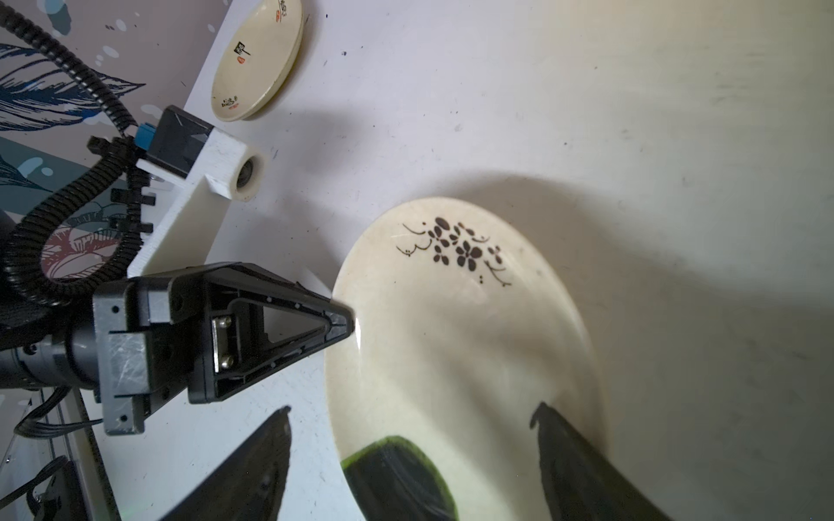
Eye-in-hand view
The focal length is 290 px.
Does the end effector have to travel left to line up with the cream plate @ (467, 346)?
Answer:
No
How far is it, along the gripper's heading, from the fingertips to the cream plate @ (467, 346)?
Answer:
4.3 centimeters
